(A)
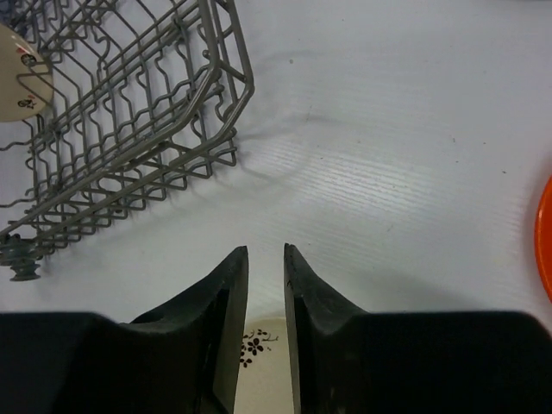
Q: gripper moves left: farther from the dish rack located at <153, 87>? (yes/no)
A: no
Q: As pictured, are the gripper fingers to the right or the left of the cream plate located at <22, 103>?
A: right
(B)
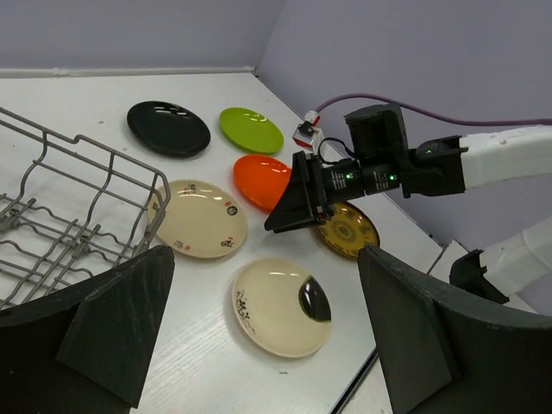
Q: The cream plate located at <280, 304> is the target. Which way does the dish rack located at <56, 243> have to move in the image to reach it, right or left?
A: right
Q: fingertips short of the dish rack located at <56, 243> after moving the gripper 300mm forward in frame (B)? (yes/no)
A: no
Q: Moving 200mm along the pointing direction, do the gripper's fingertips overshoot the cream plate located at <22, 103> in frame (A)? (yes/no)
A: no
